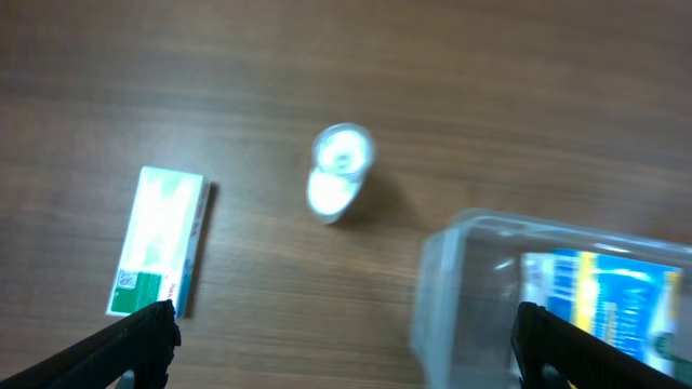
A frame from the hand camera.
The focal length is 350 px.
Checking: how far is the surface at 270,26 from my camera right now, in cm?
about 35.5 centimeters
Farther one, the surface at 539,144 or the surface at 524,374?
the surface at 539,144
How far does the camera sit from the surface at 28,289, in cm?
about 29.8 centimeters
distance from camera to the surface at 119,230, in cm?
about 31.0 centimeters
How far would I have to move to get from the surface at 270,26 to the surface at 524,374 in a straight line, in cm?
about 36.5 centimeters
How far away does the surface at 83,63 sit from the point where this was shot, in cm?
about 34.0 centimeters
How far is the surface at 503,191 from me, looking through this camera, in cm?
about 33.5 centimeters
